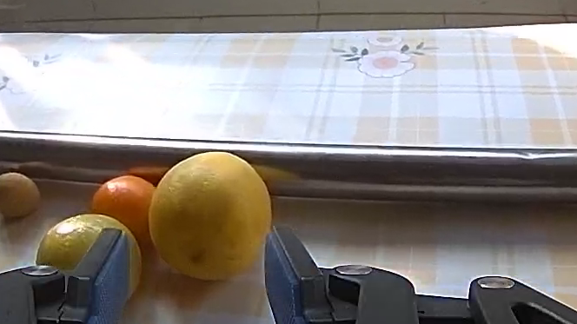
Q1. Teleop here, how wide is the large yellow citrus near <208, 213> so I can set the jaws?
[a] 34 mm [b] 55 mm
A1. [b] 55 mm

Q2. Quick one: depth of the large yellow citrus near <208, 213>?
[a] 129 mm [b] 277 mm [c] 28 mm [d] 61 mm
A2. [b] 277 mm

